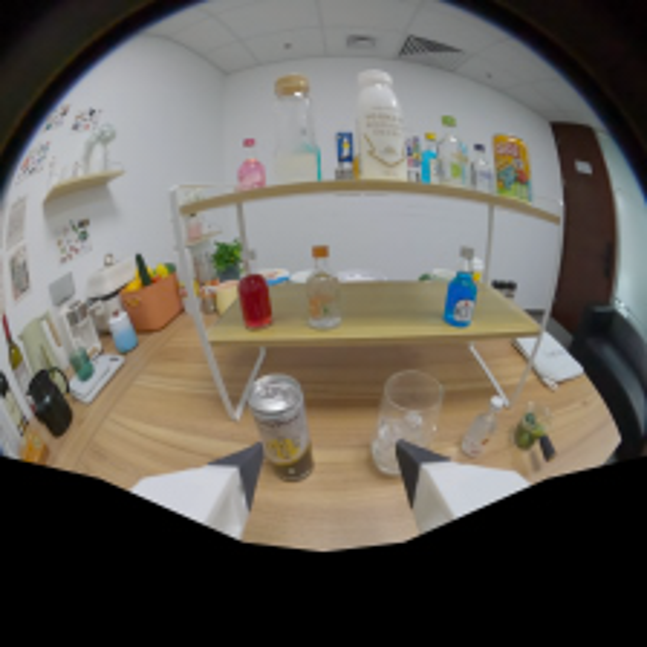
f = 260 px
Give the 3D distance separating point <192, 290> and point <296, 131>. Approx. 20.8 cm
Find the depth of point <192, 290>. Approx. 26.1 cm
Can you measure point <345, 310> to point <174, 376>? Approx. 40.0 cm
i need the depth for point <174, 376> Approx. 47.6 cm
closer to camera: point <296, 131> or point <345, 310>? Point <296, 131>
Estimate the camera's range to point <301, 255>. Approx. 206.3 cm
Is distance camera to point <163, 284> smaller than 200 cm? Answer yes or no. Yes
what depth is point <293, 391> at Approx. 23.3 cm
